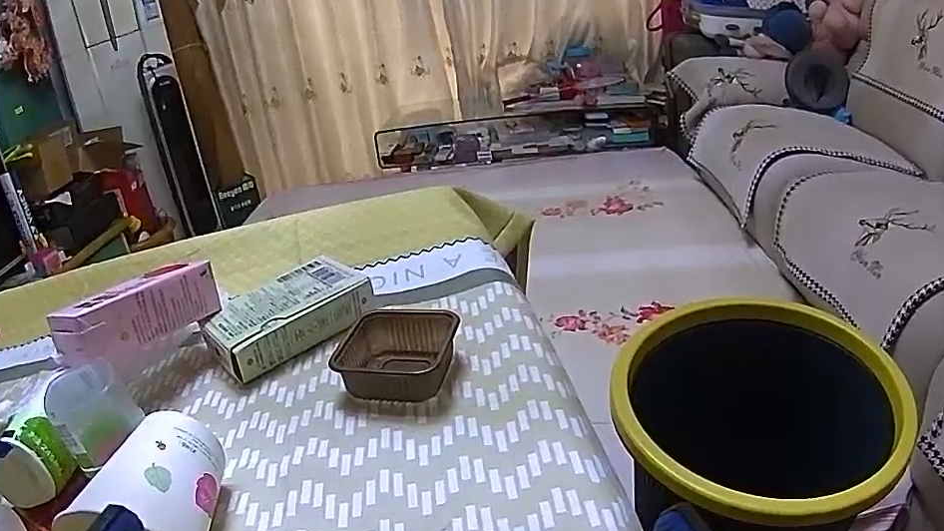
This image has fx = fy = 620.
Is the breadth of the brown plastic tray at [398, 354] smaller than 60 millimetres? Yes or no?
No
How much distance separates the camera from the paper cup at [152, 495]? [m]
0.264 metres
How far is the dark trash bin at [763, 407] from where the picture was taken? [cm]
48.2 centimetres
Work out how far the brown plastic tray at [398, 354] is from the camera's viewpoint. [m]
0.391 metres
